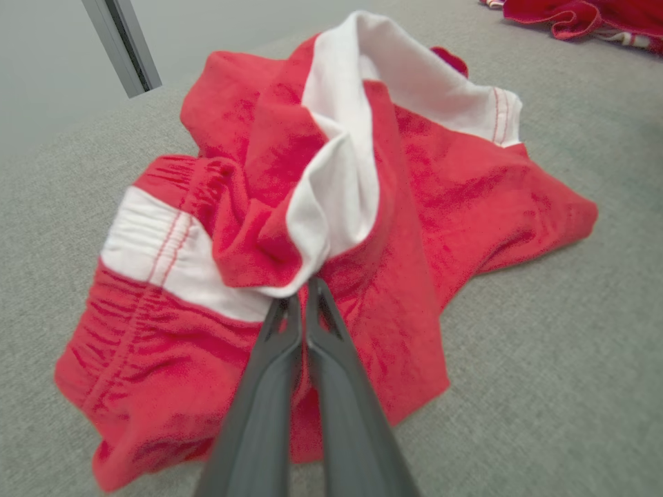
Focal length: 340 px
Q1. Distance from the surface at column 264, row 303 to the surface at column 145, row 183?
a: 0.03 meters
b: 0.05 meters
A1. b: 0.05 meters

Q2. Distance from the surface at column 246, row 245 to the surface at column 327, row 174? No need to be exact.
A2. 0.03 meters

Q3. Distance from the surface at column 341, row 324 to the surface at column 335, row 290?
a: 0.02 meters
b: 0.01 meters
A3. a: 0.02 meters

Q4. For this image, determine the depth of the surface at column 327, row 174.
a: 0.05 meters
b: 0.09 meters
c: 0.18 meters
d: 0.02 meters
A4. b: 0.09 meters

Q5. How far does the camera sit from the surface at column 378, row 176?
a: 0.10 meters
b: 0.14 meters
A5. a: 0.10 meters

